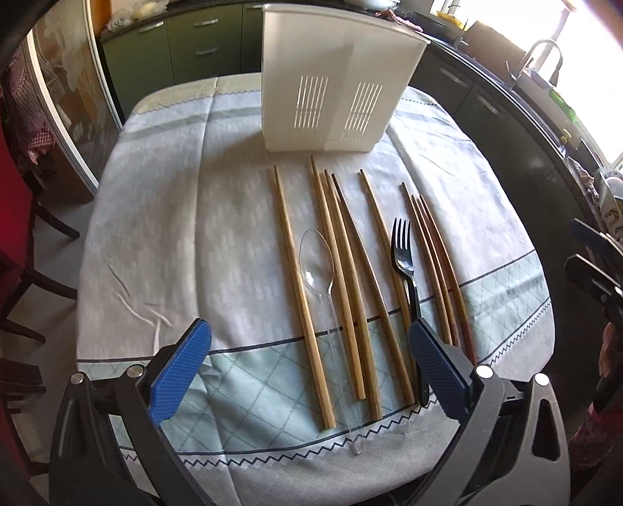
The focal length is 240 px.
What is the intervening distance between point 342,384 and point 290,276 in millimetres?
95

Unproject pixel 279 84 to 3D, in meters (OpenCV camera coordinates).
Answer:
(-0.025, -0.145, 0.165)

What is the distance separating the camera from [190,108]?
0.876 feet

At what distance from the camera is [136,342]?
14.6cm

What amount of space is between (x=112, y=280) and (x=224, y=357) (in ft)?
0.42

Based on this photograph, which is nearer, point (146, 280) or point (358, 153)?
point (146, 280)

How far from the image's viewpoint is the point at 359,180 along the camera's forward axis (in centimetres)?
24.5

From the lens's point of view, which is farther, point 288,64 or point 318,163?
point 318,163

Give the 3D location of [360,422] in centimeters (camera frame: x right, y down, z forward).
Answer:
(4.0, 12.9, 15.0)

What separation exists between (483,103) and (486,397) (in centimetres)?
92.9

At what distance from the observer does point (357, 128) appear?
226 millimetres

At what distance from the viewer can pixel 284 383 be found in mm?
156

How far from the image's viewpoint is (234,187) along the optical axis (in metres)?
0.22

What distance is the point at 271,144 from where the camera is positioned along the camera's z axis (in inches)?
9.20

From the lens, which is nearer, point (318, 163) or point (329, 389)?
point (329, 389)

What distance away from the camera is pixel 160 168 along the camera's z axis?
217mm

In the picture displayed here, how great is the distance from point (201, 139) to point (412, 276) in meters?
0.27

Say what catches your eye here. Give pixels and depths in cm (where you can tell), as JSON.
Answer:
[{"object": "clear plastic spoon", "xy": [317, 264]}, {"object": "black fork", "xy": [402, 252], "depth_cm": 20.8}, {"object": "white slotted utensil holder", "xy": [331, 81], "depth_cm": 16.8}]
